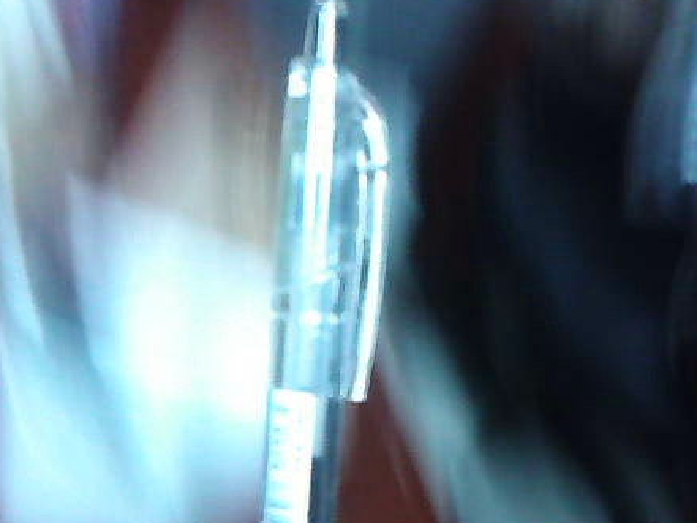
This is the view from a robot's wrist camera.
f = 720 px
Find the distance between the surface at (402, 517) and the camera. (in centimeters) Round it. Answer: Looks like 36 cm.
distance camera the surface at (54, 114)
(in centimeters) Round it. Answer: The camera is 32 cm from the surface at (54, 114).
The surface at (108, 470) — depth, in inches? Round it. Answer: That's 11 in.
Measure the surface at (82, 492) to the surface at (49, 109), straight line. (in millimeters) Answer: My estimate is 165 mm.
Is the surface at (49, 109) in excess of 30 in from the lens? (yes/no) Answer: no
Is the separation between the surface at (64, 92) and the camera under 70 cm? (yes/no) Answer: yes
